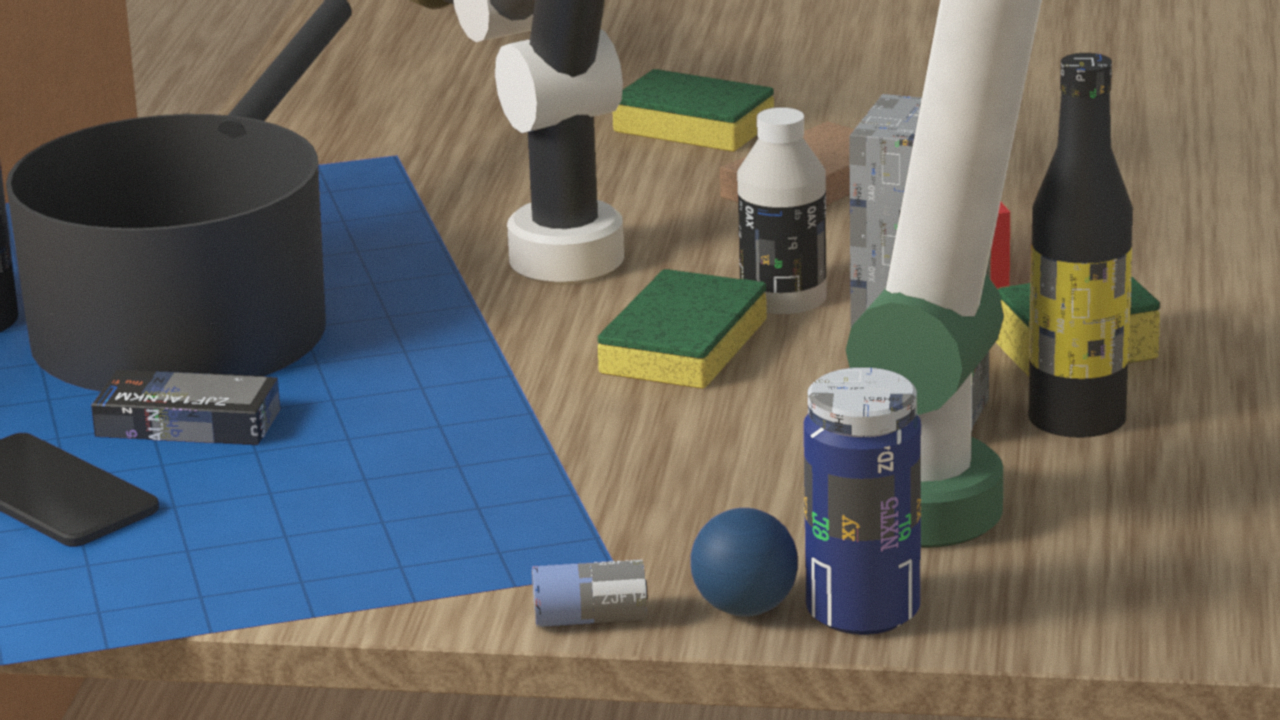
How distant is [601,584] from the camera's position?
186.1cm

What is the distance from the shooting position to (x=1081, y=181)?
200.4cm

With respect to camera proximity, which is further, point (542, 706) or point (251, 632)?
point (542, 706)

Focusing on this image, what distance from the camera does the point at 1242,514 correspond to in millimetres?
1970

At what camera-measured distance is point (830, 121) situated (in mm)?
2555

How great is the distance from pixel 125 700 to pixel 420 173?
44.51 inches

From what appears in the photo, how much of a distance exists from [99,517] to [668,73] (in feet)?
2.435

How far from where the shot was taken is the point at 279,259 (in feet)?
7.081

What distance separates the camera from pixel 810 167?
2214 millimetres

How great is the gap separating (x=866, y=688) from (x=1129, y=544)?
0.669 feet

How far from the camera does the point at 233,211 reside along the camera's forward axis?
90.83 inches

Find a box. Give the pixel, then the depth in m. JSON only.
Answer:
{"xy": [186, 407], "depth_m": 2.089}

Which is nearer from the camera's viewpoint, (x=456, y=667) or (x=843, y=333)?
(x=456, y=667)

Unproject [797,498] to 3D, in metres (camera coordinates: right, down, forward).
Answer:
(0.093, 0.081, 2.005)

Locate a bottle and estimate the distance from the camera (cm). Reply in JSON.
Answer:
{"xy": [1081, 266], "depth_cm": 201.7}

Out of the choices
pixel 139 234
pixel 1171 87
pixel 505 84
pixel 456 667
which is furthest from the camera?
pixel 1171 87

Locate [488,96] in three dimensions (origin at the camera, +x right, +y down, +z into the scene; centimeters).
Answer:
(-11.7, -20.3, 262.6)

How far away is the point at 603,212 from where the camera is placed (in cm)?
231.8

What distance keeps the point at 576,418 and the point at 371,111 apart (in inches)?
22.33
